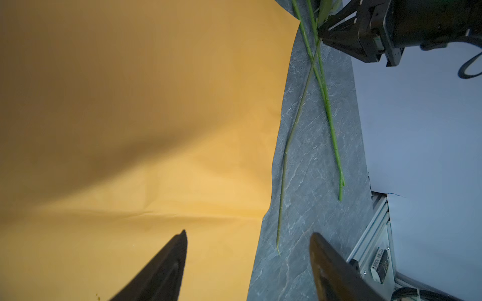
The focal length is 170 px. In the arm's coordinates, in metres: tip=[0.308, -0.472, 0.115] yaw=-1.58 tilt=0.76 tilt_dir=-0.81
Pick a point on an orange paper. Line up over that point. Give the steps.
Orange paper: at (130, 117)
Where the gripper would land: (189, 204)
Error right in the image ≈ -0.051 m
Error up in the image ≈ 0.077 m
Image right, in the arm's axes = (cos(yaw), sin(yaw)) = (cos(-1.58), sin(-1.58)) = (-0.009, -1.000)
Image up, in the arm's axes = (-sin(yaw), cos(yaw)) = (1.000, -0.009)
Move = error right × image right + error up × image up = -0.051 × (-0.009, -1.000) + 0.077 × (1.000, -0.009) = (0.077, 0.050) m
Target = tip + move = (0.308, -0.472) + (0.077, 0.050) = (0.385, -0.422) m
Length of the move = √(0.077² + 0.050²) = 0.092 m
Lined up already (within 0.02 m)? 0.092 ≥ 0.02, so no
